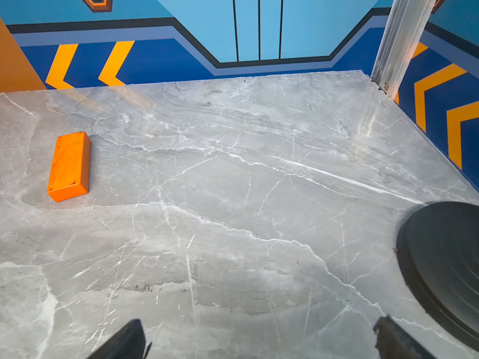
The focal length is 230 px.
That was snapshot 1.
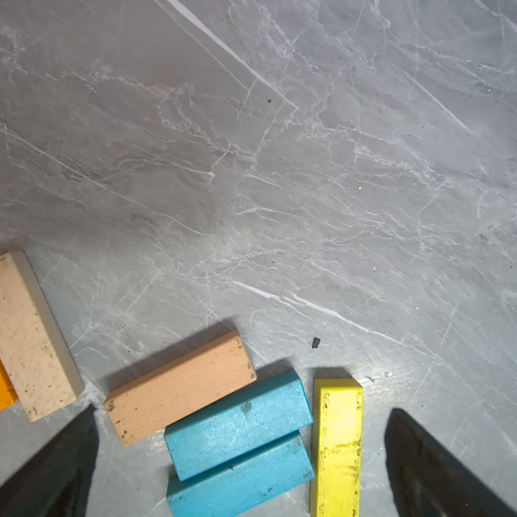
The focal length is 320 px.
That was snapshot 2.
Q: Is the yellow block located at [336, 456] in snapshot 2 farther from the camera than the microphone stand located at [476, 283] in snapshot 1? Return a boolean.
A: True
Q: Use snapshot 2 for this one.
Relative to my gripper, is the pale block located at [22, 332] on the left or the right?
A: left
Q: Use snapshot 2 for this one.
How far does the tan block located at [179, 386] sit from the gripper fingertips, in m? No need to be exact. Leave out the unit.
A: 0.11
